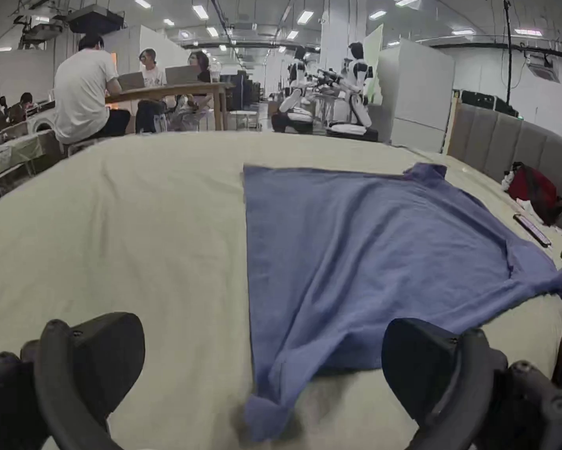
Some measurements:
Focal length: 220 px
Which object has the greater depth, the spot at pixel (260,45) or the spot at pixel (288,75)?
The spot at pixel (260,45) is the farther one.
Camera distance of the spot at pixel (254,290)?
About 0.22 m.
What's the depth to the spot at pixel (330,320)?
The spot at pixel (330,320) sits about 0.19 m away.
What depth does the camera see the spot at pixel (428,116) at?
Roughly 2.64 m.
What's the camera's distance to the spot at pixel (337,23)?
That's 4.05 m.
Work out how far the spot at pixel (373,200) is from the camera's viewpoint.
Approximately 0.41 m.
What's the straight distance from the spot at pixel (330,320) over to the spot at pixel (254,290)?
Best guess: 0.08 m.
